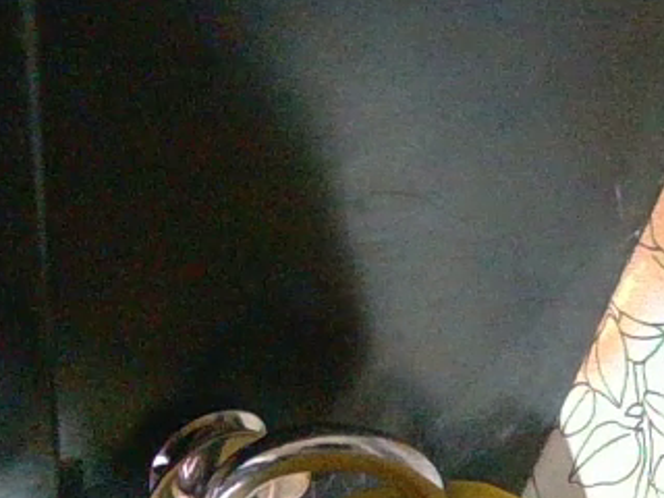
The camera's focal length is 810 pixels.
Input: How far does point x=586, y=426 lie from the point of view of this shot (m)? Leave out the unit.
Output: 0.116
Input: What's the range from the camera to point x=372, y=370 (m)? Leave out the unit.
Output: 0.090
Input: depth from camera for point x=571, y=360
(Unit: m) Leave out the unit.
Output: 0.112
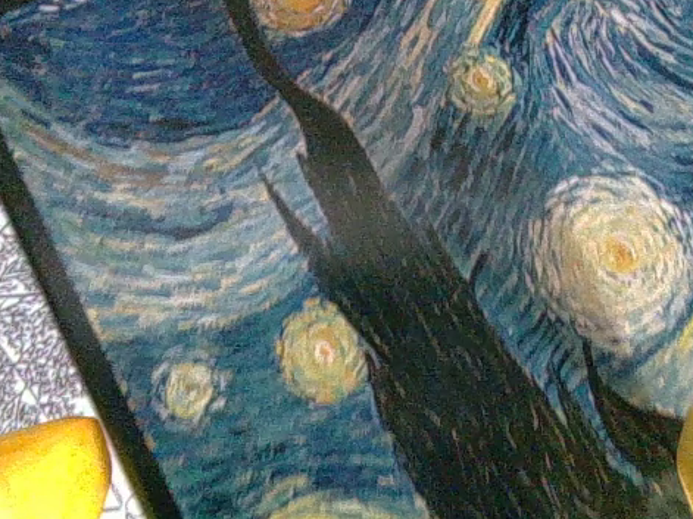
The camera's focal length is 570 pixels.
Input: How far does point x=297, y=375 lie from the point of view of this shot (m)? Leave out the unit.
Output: 0.093
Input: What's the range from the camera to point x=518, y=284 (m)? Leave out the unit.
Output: 0.096
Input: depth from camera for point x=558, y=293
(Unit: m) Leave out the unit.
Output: 0.096
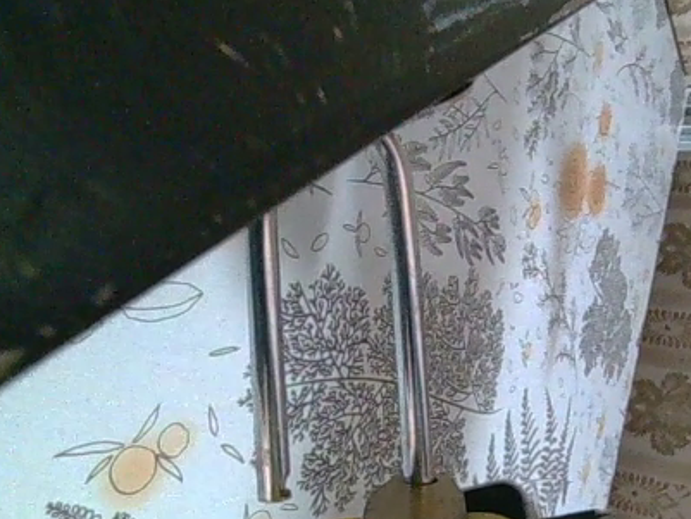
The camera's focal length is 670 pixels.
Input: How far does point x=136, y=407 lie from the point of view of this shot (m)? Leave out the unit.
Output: 0.145
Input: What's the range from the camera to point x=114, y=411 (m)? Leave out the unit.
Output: 0.141
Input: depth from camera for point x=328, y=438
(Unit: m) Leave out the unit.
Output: 0.198
